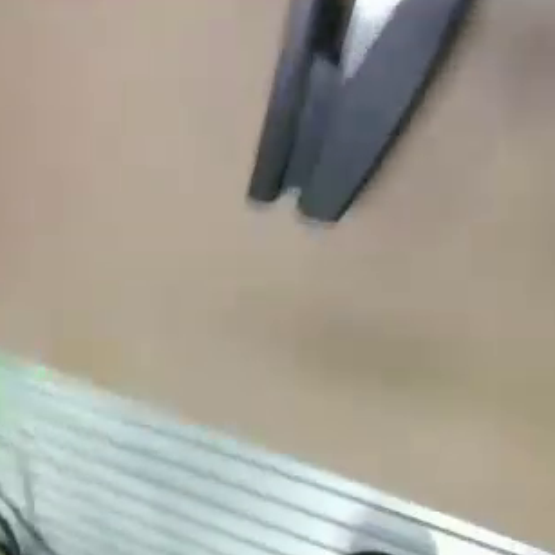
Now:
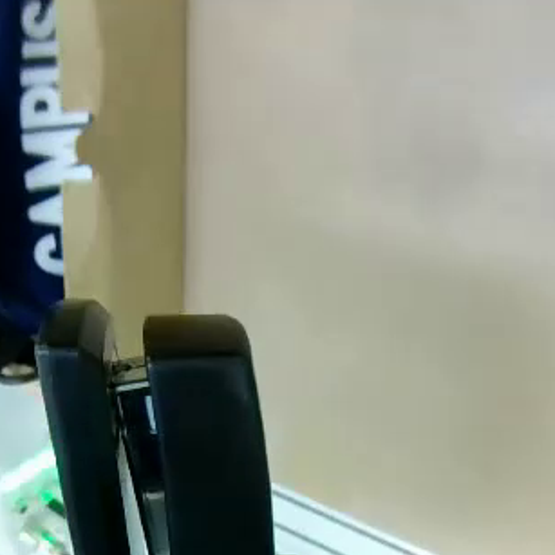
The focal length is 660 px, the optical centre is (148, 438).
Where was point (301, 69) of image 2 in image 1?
out of view
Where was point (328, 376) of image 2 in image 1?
[71, 275]
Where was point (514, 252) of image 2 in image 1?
[213, 124]
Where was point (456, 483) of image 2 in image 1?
[209, 363]
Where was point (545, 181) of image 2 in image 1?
[232, 46]
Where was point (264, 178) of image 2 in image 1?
out of view
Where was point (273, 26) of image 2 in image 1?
out of view
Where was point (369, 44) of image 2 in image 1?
out of view
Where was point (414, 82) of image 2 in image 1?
out of view
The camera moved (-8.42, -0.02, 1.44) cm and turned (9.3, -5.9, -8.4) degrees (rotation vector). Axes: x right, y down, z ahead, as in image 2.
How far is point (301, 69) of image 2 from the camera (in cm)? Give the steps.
In image 1: out of view, so can't triangulate
Estimated depth: about 25.9 cm
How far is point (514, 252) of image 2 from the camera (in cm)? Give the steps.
In image 1: (213, 124)
Lens distortion: too large to triangulate
Estimated depth: about 23.3 cm
